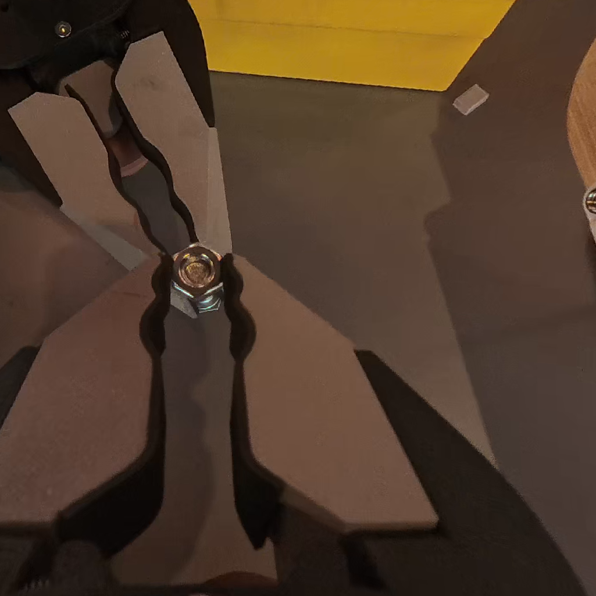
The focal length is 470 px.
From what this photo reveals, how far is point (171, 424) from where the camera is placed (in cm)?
25.8

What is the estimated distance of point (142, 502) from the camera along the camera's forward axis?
0.067m

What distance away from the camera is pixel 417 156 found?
0.305 meters

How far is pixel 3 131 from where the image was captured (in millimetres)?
152

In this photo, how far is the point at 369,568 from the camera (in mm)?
63

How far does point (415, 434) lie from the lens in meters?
0.083

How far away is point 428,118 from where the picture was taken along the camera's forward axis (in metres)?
0.311

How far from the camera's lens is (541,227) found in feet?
0.982

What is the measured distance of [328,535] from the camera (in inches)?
2.57
